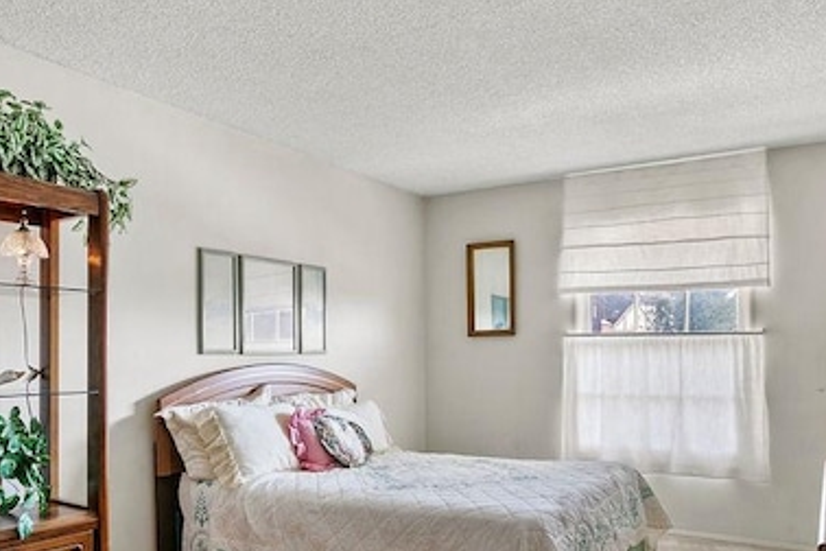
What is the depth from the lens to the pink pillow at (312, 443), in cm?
374.4
